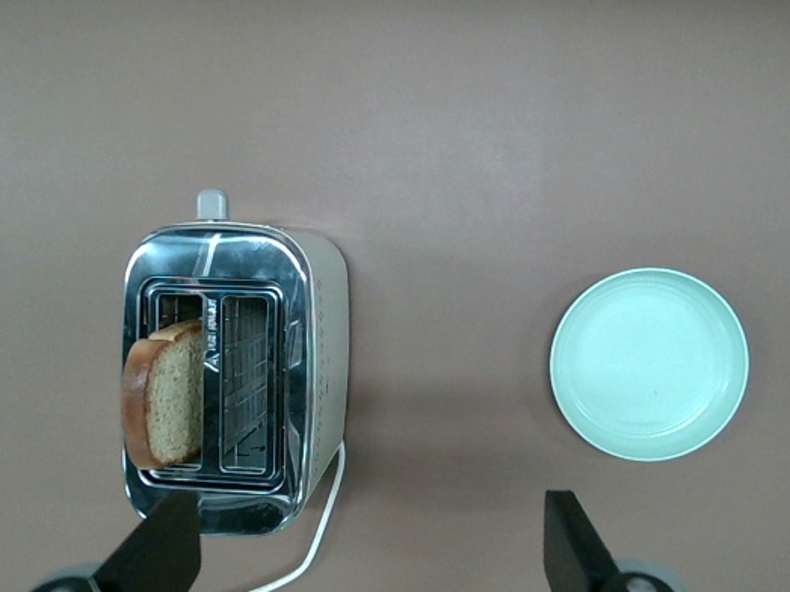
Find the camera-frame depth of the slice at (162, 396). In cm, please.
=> Approximately 42.9 centimetres.
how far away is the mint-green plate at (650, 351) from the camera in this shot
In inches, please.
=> Approximately 23.9 inches.
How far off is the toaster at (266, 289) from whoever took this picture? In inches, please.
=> Approximately 17.7 inches.
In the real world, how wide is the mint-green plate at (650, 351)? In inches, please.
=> Approximately 7.8 inches.
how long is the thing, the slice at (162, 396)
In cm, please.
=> Approximately 10.2 centimetres.
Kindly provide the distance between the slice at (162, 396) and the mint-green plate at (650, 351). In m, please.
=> Approximately 0.467 metres.
